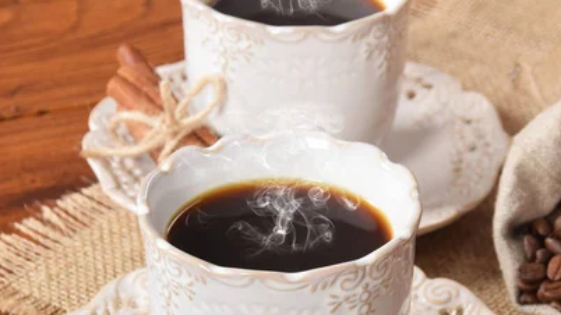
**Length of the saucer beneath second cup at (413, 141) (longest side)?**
It's about 6.2 inches long.

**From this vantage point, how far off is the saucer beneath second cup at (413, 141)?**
Approximately 26.3 inches.

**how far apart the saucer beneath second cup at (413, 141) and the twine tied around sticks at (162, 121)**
Around 4.0 inches, point to point.

